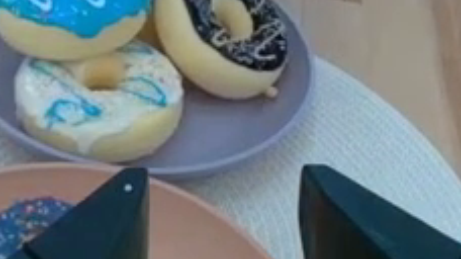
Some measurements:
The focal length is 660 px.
Question: If the small white donut seen at (100, 106) were pulled directly toward the small blue donut seen at (29, 217), would it move to the right or left in the image?
Answer: left

Question: If a spotlight crossed the photo starting at the right edge, would it light the small white donut seen at (100, 106) before or after lighting the centre?
Answer: after

Question: Would the small blue donut seen at (29, 217) have to move rightward in the picture to reach its centre?
Answer: yes

